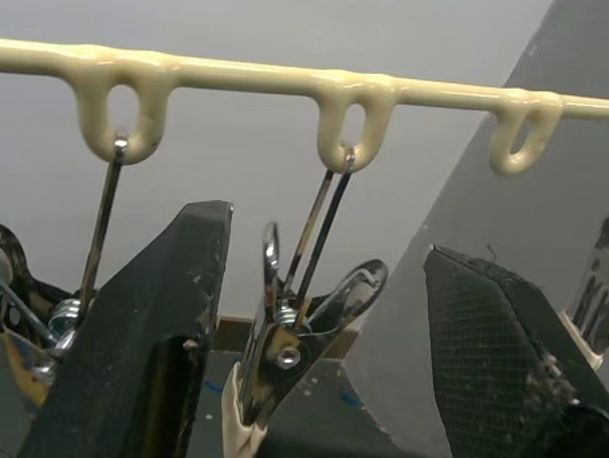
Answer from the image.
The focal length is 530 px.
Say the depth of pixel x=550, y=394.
6.7 centimeters
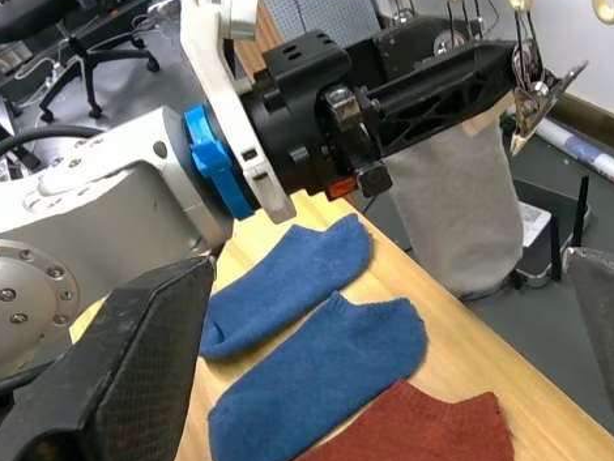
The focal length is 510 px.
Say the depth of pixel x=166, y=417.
7.9 centimeters
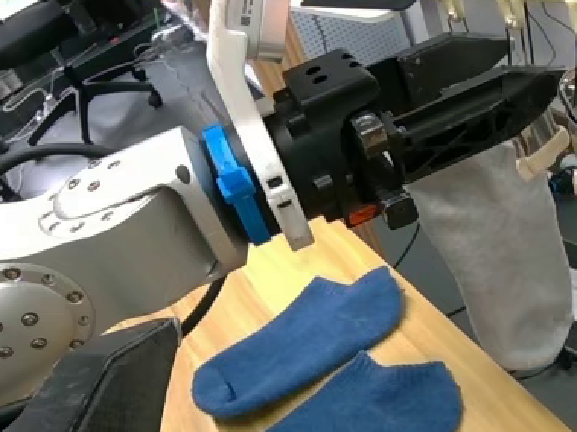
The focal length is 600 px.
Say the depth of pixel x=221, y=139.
23.3 centimeters
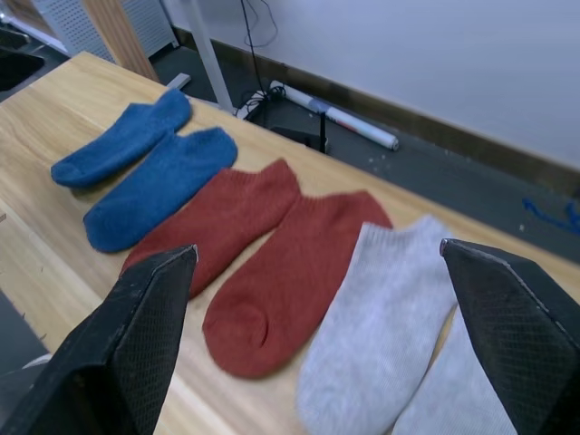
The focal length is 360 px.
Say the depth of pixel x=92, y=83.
51.6 centimeters
